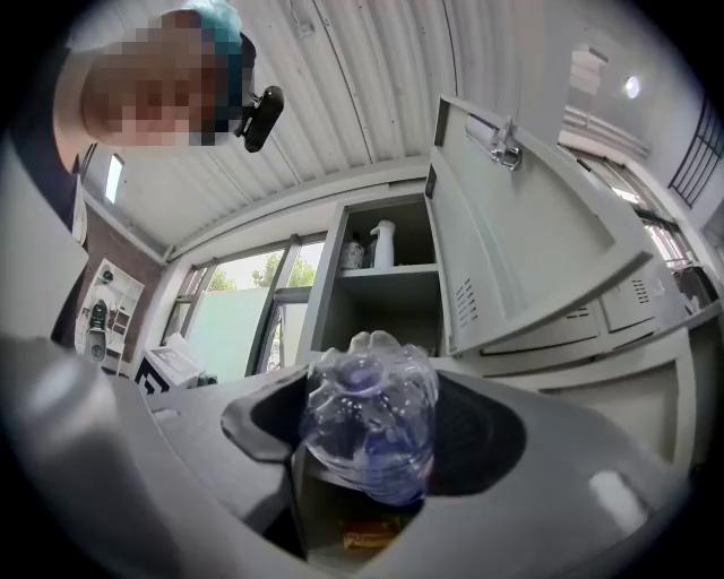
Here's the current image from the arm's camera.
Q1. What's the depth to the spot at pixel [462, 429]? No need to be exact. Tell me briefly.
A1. About 7 cm.

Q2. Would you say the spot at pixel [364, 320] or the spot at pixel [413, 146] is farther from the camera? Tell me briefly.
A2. The spot at pixel [413, 146] is deeper.

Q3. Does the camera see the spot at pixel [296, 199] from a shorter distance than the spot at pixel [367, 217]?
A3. nope

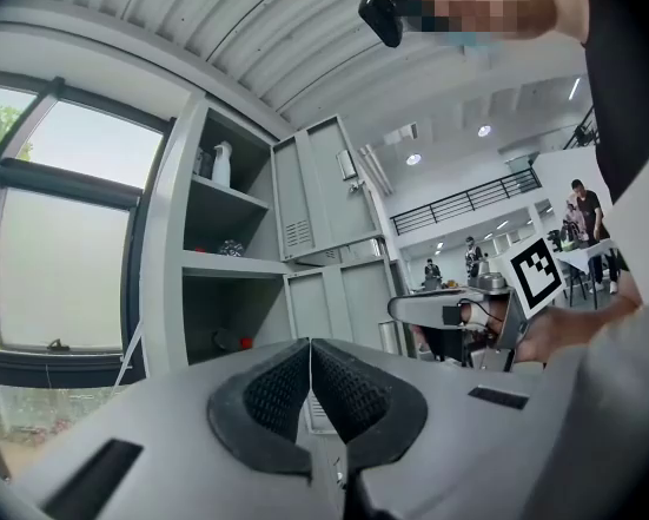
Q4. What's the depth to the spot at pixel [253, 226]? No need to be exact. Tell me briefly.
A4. About 58 cm.

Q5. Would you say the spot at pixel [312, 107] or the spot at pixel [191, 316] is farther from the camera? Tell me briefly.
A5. The spot at pixel [312, 107] is deeper.

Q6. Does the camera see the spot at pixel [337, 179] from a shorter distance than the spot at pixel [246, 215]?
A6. yep

